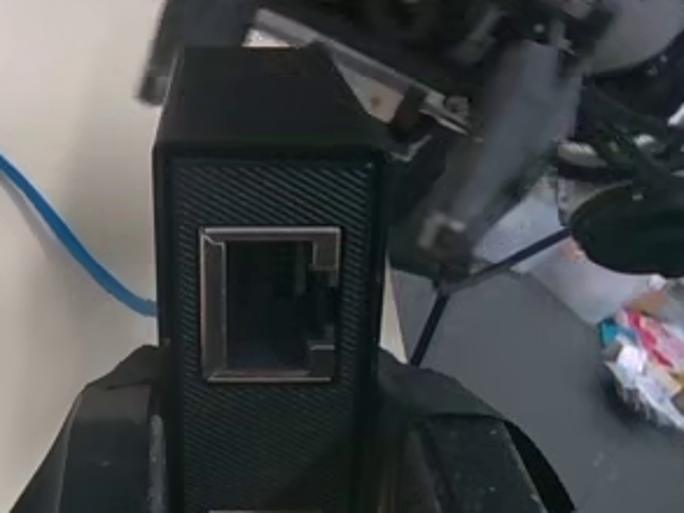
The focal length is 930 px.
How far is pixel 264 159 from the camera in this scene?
80 millimetres

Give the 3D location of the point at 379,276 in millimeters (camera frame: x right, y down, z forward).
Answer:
(3, 2, 83)

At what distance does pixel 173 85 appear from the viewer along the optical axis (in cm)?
9.8

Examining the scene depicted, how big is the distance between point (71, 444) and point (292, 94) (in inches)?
1.72

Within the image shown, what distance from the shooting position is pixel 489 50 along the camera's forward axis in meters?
0.185

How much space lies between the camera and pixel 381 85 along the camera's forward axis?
0.197 m

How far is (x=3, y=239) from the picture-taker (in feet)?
1.019

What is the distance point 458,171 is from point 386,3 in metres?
0.050

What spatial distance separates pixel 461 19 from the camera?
0.184 meters

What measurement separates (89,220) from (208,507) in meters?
0.281

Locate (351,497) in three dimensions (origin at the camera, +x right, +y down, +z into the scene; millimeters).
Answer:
(1, 23, 87)

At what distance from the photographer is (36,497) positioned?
6.7 cm

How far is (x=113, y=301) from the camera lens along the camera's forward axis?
0.320 meters

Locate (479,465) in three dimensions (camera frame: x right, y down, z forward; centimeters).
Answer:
(1.0, 1.6, 7.2)

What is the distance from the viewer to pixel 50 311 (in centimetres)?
29.5
